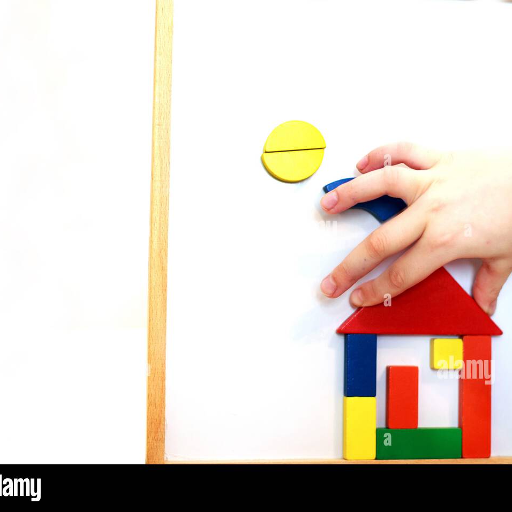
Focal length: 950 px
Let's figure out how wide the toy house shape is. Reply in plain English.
It's about 93 mm across.

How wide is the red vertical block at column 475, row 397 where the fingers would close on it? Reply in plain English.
Around 18 mm, I'd say.

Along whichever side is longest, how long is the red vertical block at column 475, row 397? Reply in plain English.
Probably 69 mm.

